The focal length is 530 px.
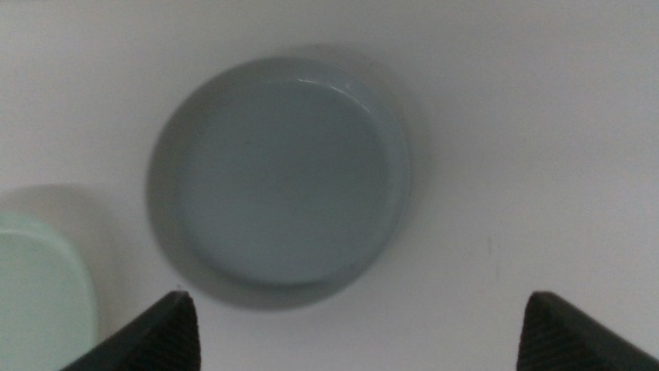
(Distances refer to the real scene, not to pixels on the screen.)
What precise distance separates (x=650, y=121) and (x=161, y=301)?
37.3cm

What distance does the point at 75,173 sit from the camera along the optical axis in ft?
1.383

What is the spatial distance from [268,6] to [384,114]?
14.1 centimetres

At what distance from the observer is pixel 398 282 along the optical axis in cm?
35.9

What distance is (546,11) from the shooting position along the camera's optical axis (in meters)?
0.409

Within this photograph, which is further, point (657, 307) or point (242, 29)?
point (242, 29)

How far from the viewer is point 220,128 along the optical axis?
15.98 inches

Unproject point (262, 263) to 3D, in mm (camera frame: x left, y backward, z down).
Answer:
(47, -372, 55)

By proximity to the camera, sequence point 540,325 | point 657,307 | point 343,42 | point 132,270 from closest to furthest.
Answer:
point 540,325
point 657,307
point 132,270
point 343,42

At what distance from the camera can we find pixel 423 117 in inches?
15.44

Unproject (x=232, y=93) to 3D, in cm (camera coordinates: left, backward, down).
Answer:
(7.5, -41.0, -7.1)

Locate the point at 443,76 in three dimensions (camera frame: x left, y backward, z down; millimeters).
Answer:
(-86, -401, -82)

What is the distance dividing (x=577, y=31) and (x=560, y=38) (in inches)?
0.53

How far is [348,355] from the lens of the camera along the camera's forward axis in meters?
0.349

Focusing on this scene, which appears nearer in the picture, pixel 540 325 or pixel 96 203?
pixel 540 325

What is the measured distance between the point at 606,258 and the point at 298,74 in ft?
0.826

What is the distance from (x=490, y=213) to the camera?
0.366 meters

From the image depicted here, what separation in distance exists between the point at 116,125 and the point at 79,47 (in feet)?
0.270

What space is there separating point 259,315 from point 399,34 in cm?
23.7

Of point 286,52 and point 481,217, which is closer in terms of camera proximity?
point 481,217

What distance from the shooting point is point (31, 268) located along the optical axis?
0.398 metres

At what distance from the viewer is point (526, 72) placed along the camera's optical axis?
395 millimetres

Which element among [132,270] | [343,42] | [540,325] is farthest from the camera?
[343,42]
